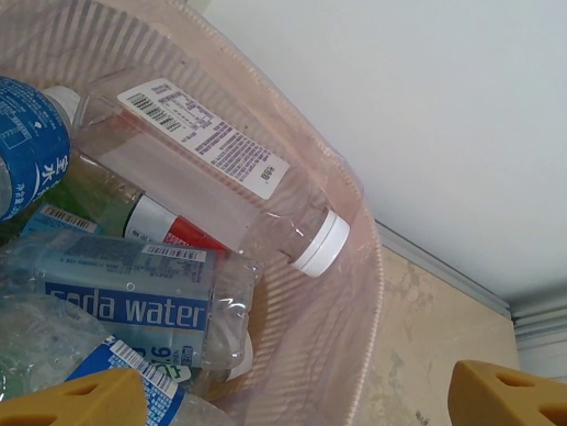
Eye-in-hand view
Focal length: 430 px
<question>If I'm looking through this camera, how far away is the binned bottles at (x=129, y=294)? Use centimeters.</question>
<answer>It's 20.4 centimeters away.</answer>
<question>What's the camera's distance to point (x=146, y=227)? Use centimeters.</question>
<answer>Looks like 26.9 centimeters.</answer>
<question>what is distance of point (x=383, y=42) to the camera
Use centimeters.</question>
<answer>I'd estimate 55.6 centimeters.</answer>
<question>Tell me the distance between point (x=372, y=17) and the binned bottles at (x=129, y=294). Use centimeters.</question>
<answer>That's roughly 46.9 centimeters.</answer>
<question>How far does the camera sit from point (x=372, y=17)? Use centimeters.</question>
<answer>About 53.2 centimeters from the camera.</answer>
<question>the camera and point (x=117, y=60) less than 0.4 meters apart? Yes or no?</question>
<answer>Yes</answer>
